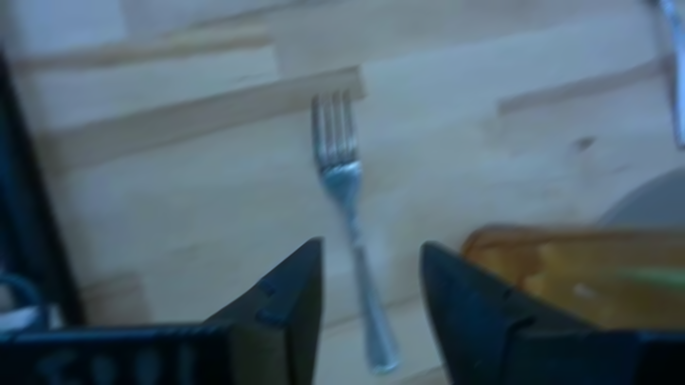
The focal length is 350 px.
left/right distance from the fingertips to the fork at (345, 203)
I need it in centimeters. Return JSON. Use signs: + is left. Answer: {"left_cm": 1.1}
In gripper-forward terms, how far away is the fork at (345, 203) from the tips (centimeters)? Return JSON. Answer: {"result_cm": 12.3}
